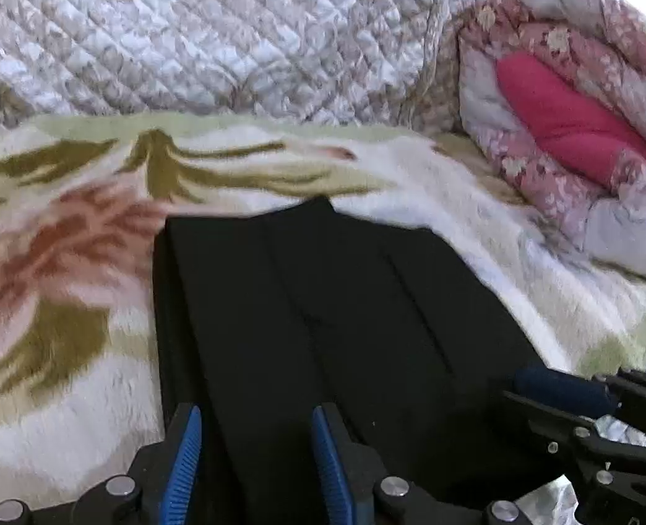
<question>Give the depth of the spot near (166,6) relative to the camera. Answer in centimeters. Answer in a sentence.</question>
<answer>The z-distance from the camera to the spot near (166,6) is 38.5 centimeters.</answer>
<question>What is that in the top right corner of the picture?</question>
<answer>It's a bundle of pink floral bedding with a bright pink part showing.</answer>
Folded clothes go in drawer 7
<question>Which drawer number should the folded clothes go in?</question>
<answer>The folded clothes should go in drawer 7.</answer>
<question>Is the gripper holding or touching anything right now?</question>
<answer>The gripper's jaws look open over the black cloth, and they don't appear to be gripping anything.</answer>
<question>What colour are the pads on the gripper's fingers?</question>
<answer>Blue</answer>
